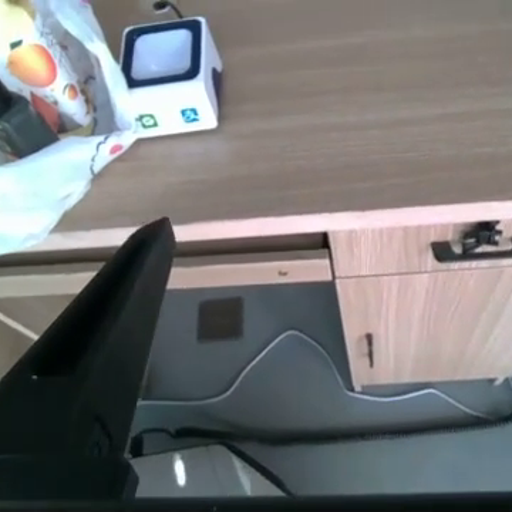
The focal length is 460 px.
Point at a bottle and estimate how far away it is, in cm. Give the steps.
Pixel: (10, 40)
Edges: (3, 77), (56, 41)
Size in the image = √((56 - 3)² + (77 - 41)²) = 64 px
Real size ≈ 6.1 cm
Distance = focal length × real size / size in the image = 460 × 6.1 / 64 = 43.8 cm
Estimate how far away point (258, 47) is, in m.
0.575
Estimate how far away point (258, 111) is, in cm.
50.9
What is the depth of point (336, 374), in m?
1.108
